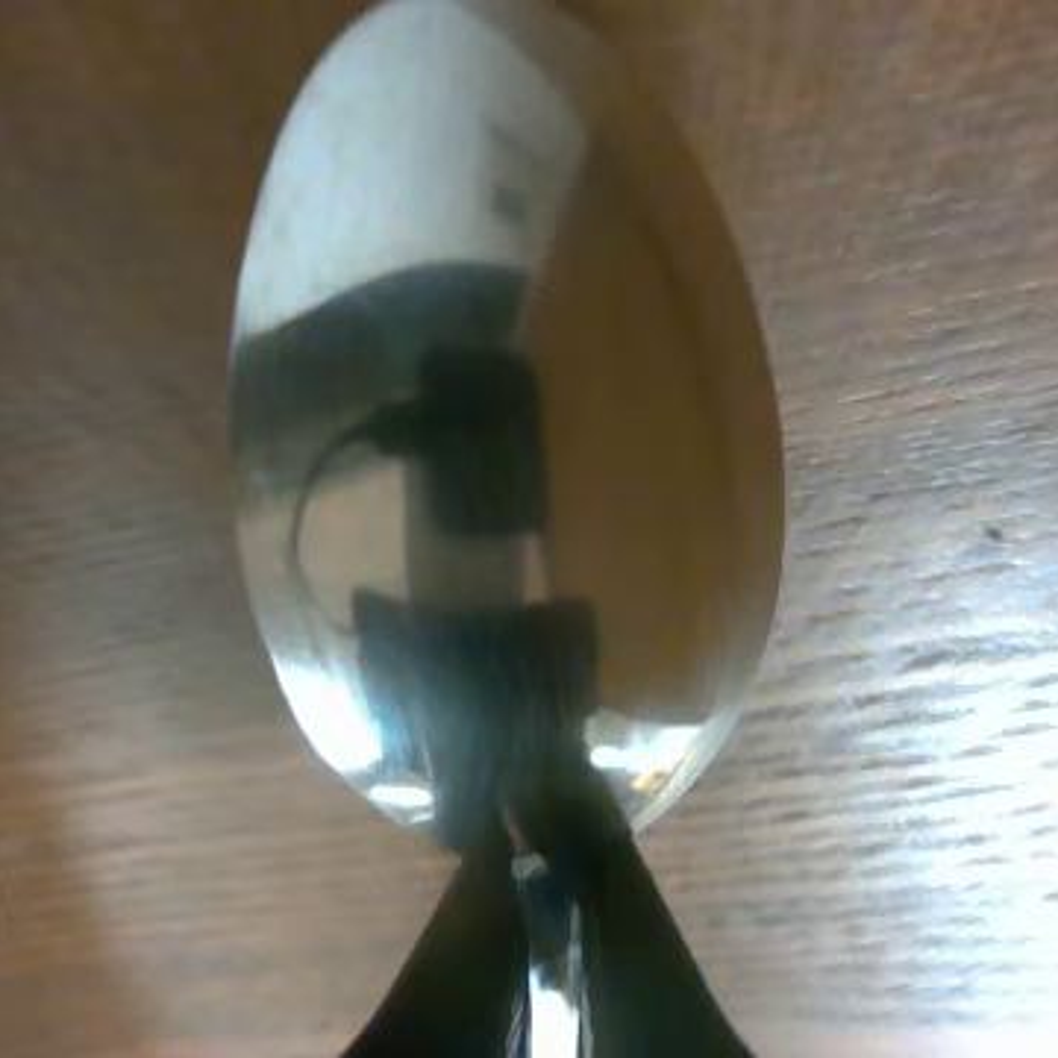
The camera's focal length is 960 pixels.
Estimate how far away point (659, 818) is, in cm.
10.5
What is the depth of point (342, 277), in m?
0.079
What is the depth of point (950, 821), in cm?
10.3
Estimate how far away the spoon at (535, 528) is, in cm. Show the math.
Real span ≈ 5.0 cm
Opposite edges: (239, 528), (780, 528)
Span in the image = 780 − 239 = 541 px
Distance from the camera = focal length × real span / span in the image = 960 × 5.0 / 541 = 8.9 cm
